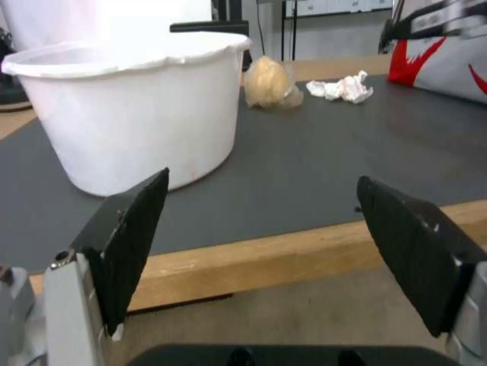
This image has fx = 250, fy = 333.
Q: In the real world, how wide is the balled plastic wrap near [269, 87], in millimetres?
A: Roughly 80 millimetres.
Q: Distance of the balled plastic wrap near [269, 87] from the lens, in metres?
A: Roughly 0.397 metres from the viewpoint.
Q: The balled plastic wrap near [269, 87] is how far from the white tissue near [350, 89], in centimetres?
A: Close to 14.3 centimetres.
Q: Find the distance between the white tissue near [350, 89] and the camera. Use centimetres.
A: Estimated at 41.9 centimetres.
